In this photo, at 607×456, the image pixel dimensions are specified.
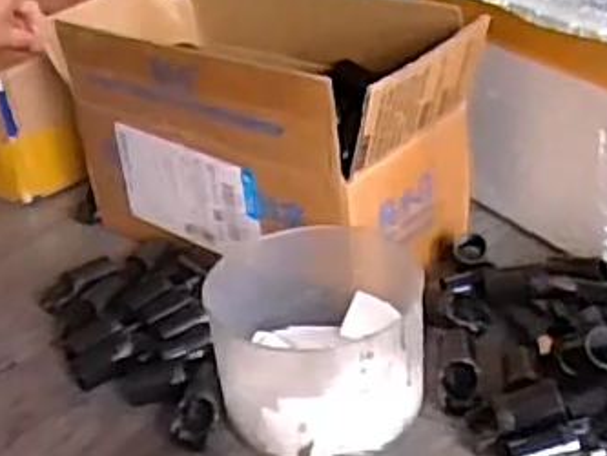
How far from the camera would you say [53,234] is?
2.475 ft

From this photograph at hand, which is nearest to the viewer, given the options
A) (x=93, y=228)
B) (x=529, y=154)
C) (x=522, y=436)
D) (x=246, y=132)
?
(x=522, y=436)

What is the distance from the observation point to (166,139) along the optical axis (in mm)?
654

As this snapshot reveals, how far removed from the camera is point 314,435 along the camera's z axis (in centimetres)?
51.6

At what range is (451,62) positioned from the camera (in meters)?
0.590

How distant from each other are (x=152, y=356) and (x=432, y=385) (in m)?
0.163

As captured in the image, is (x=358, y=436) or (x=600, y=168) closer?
(x=358, y=436)

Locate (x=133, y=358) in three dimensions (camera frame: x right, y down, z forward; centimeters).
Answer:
(-9.9, 7.6, 59.7)

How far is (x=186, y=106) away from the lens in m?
0.618

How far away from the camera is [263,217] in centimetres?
62.4

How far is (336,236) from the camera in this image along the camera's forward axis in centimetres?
59.0

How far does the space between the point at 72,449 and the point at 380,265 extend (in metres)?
0.200

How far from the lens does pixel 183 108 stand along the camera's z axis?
0.620 metres

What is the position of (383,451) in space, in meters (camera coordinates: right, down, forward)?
(0.041, 0.115, 0.530)

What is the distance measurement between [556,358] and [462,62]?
18.0cm

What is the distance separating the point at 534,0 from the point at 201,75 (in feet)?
0.689

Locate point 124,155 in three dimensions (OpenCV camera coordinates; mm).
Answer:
(-121, -49, 694)

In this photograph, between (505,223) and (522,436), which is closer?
(522,436)

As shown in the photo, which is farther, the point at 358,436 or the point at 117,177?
the point at 117,177

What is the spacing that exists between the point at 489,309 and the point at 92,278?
0.255 meters

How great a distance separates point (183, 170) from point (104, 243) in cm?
12.2

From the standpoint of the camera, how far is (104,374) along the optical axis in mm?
592

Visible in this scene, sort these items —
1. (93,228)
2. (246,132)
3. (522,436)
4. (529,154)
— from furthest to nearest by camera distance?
1. (93,228)
2. (529,154)
3. (246,132)
4. (522,436)
